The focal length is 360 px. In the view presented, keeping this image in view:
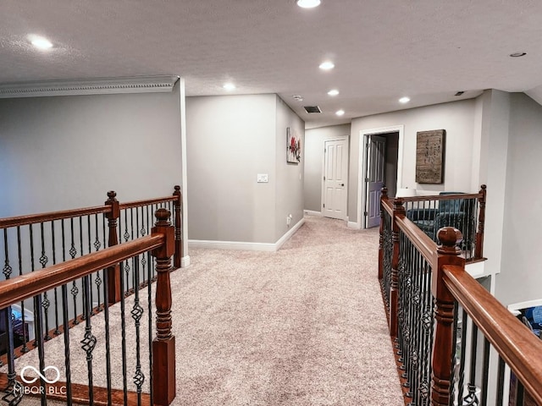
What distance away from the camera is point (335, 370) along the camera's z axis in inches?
86.6

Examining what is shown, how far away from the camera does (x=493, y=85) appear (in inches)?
185

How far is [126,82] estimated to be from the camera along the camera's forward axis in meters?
4.48

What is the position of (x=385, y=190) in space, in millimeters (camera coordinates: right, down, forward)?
(1223, -131, 3791)

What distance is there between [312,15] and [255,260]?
315 cm

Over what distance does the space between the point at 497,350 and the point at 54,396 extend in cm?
216

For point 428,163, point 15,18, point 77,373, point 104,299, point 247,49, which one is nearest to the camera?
point 104,299

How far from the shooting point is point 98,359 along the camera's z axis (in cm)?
233

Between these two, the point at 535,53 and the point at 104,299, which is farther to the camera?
the point at 535,53

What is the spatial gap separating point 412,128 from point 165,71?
4569 mm

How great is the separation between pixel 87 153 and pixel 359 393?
14.6ft

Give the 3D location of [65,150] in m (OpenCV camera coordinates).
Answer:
(-2.80, -0.71, 4.86)

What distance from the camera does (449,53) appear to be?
339 centimetres

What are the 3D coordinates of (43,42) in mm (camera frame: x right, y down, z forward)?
(-2023, -1428, 3164)

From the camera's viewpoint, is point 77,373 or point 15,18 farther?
point 15,18

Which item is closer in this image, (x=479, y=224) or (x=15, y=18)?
(x=15, y=18)

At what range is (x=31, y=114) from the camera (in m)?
4.91

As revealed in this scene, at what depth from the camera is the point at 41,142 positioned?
16.1ft

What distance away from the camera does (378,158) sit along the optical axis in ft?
26.1

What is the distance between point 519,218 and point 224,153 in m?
4.60

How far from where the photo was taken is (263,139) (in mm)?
5293

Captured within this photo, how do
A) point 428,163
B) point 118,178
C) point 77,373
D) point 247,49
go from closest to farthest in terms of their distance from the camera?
point 77,373 → point 247,49 → point 118,178 → point 428,163

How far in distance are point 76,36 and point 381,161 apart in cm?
659
